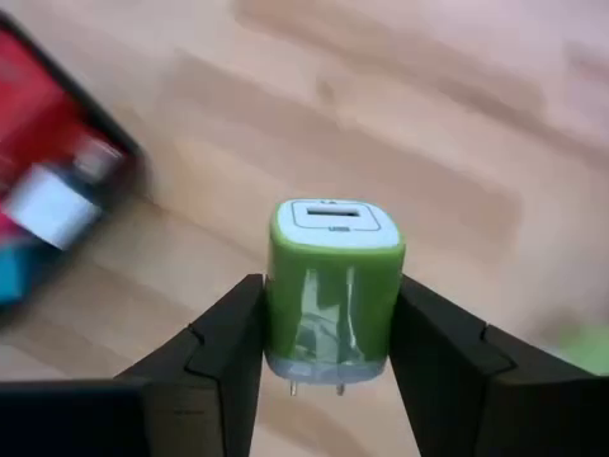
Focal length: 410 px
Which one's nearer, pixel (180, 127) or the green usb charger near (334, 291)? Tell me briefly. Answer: the green usb charger near (334, 291)
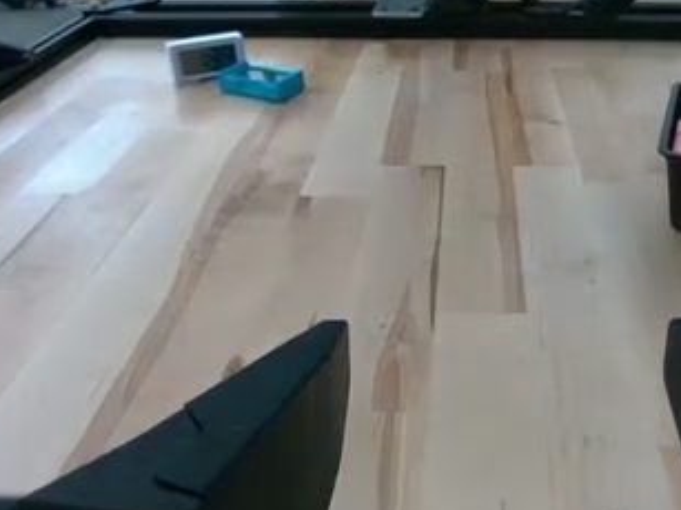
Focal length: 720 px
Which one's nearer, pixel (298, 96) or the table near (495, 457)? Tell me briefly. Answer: the table near (495, 457)
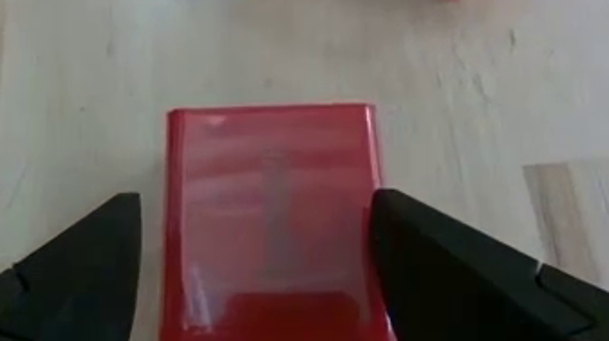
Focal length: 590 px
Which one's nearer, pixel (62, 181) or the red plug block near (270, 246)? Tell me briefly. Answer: the red plug block near (270, 246)
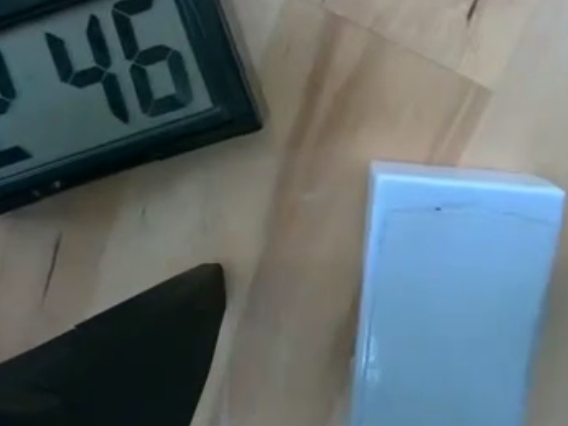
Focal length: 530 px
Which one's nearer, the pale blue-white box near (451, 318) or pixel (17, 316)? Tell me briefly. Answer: the pale blue-white box near (451, 318)
